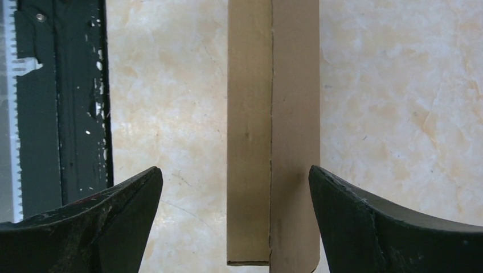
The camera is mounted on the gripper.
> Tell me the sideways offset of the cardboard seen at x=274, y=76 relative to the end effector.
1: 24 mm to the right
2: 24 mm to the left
1
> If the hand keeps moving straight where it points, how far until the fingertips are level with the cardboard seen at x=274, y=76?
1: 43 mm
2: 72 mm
1
